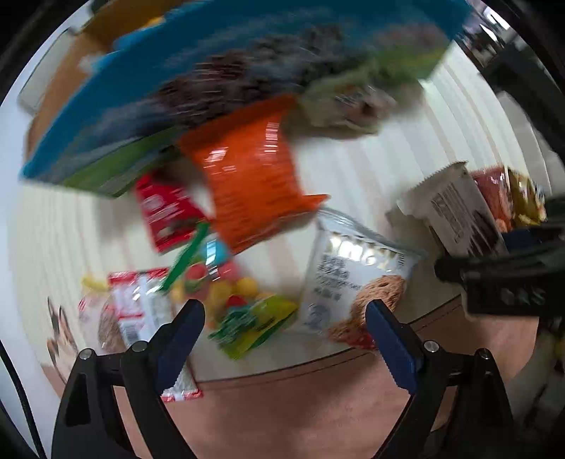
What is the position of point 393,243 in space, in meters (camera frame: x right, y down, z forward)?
(0.087, 0.003, 0.157)

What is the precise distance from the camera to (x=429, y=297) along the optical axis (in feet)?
0.51

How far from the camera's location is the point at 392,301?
15.0 centimetres

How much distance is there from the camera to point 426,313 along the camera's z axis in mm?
156

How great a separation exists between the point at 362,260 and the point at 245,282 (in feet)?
0.30

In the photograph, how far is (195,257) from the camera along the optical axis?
15.6cm

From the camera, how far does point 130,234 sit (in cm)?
17.8

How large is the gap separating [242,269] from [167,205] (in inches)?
3.22

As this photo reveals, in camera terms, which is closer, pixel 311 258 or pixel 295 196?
pixel 295 196

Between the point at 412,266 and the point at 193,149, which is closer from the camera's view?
the point at 193,149

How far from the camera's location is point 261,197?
0.450ft

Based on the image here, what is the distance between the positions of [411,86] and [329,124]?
0.385 ft

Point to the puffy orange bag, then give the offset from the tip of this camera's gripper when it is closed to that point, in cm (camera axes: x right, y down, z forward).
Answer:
(254, 177), offset (-1.8, -7.5, 0.4)

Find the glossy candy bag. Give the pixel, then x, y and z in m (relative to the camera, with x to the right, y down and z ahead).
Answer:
(230, 304), at (-0.040, 0.047, 0.152)

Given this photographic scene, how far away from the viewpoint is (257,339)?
15.6cm

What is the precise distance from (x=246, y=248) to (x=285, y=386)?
0.13 meters

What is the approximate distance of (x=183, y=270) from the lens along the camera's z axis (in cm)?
15.7

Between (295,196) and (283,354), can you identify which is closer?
(295,196)

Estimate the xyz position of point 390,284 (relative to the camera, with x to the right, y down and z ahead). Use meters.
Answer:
(0.083, 0.034, 0.153)
